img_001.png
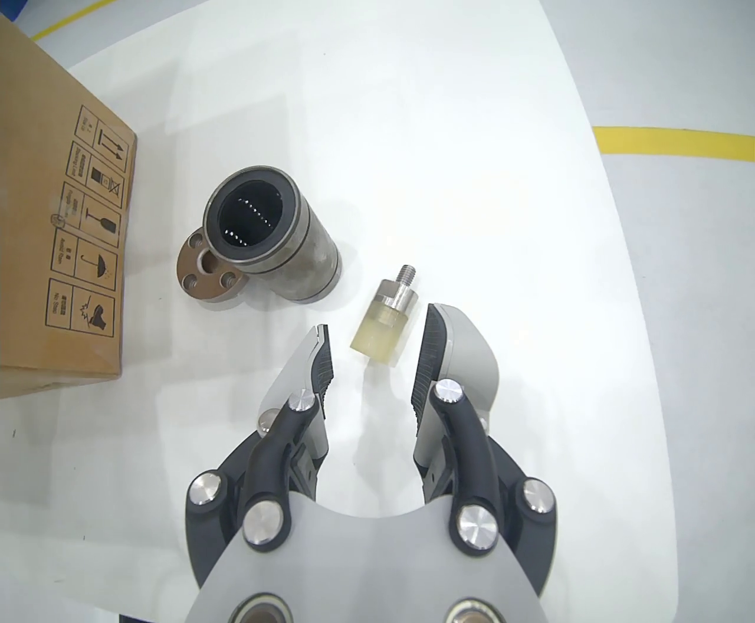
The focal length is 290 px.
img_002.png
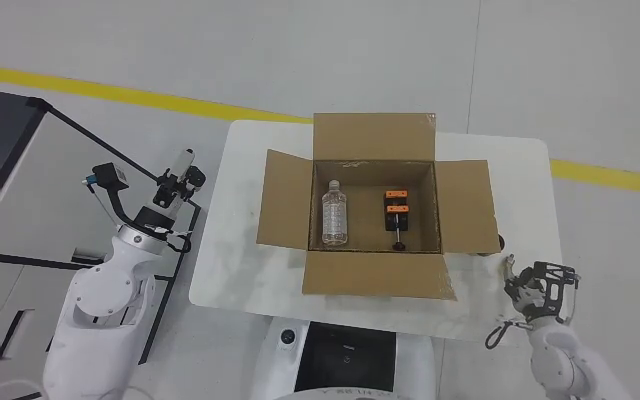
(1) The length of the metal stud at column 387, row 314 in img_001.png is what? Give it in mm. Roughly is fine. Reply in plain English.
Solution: Looks like 60 millimeters.
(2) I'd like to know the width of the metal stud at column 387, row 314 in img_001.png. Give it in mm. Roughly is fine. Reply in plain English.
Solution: I'd put it at 24 millimeters.
